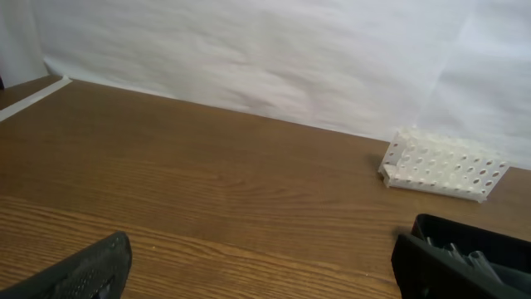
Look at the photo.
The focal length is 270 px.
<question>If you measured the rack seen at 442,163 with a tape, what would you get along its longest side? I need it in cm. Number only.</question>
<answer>18.8</answer>
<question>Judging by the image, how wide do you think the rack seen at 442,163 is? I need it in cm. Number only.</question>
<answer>9.9</answer>
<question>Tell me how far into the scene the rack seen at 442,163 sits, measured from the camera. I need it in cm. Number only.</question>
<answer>43.9</answer>
